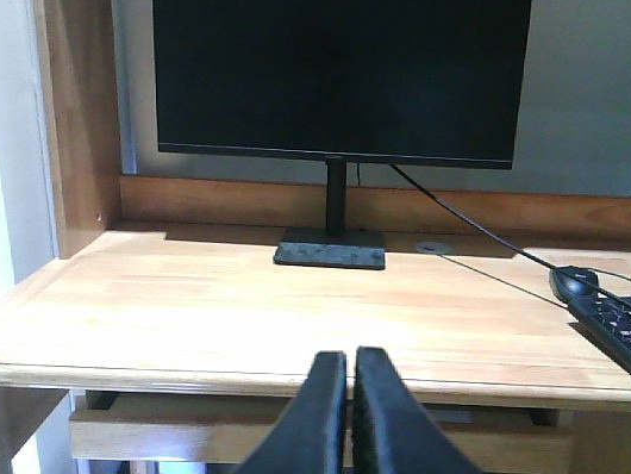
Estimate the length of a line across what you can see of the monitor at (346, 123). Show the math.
Physical size ≈ 53.3 cm
Opposite edges: (156, 123), (517, 123)
Size in the image = 517 - 156 = 361 px
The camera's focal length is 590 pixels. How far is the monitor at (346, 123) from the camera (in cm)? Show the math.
Depth = focal length × physical size / size in the image = 590 × 53.3 / 361 = 87.1 cm
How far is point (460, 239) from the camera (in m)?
1.04
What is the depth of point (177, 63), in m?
0.84
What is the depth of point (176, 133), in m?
0.88
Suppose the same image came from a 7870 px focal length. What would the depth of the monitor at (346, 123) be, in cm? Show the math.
Depth = focal length × physical size / size in the image = 7870 × 53.3 / 361 = 1162.0 cm
